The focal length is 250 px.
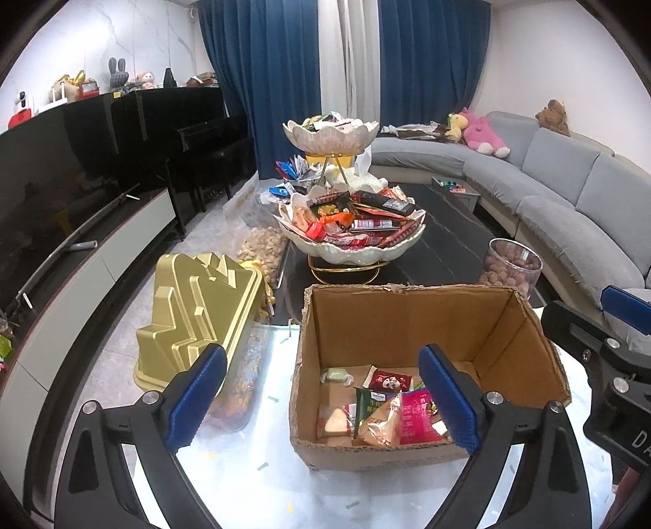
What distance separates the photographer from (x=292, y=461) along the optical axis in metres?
0.228

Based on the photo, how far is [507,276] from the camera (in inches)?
10.99

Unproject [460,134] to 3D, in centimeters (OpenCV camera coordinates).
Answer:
(130.1, -134.6, 182.1)

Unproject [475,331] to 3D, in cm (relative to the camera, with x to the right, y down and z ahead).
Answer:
(18.6, 6.7, 26.0)

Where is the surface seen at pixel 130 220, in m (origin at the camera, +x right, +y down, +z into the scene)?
(-0.984, -0.288, 0.981)

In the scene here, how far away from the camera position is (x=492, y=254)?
0.296 metres

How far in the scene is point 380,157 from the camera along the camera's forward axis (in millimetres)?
1592

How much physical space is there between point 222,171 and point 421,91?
2.035m

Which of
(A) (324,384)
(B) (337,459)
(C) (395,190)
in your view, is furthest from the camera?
(C) (395,190)

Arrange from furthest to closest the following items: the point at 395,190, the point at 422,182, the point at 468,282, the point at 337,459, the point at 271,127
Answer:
the point at 271,127
the point at 422,182
the point at 395,190
the point at 468,282
the point at 337,459

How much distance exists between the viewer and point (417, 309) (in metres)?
0.243

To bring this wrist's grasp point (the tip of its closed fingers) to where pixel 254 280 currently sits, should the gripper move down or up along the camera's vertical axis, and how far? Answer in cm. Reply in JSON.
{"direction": "up", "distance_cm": 2.9}

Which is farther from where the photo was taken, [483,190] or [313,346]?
[483,190]

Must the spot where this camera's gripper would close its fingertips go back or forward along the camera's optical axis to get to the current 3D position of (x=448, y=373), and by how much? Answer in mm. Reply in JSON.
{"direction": "back", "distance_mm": 47}

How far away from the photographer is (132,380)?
707 millimetres

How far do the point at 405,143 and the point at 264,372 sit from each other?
1.804 meters

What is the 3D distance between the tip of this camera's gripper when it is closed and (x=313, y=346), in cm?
12.3

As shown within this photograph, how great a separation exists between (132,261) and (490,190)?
2047 mm

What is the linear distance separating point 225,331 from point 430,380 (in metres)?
0.218

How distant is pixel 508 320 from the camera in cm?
22.7

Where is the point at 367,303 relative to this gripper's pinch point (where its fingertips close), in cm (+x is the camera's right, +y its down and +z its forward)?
(4.4, -0.8, 11.1)

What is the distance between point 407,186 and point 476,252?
0.452 m

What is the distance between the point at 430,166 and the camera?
1.554 meters

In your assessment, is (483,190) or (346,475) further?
(483,190)

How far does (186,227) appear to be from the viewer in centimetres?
167.2

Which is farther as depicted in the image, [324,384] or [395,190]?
[395,190]

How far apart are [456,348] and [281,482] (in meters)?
0.270
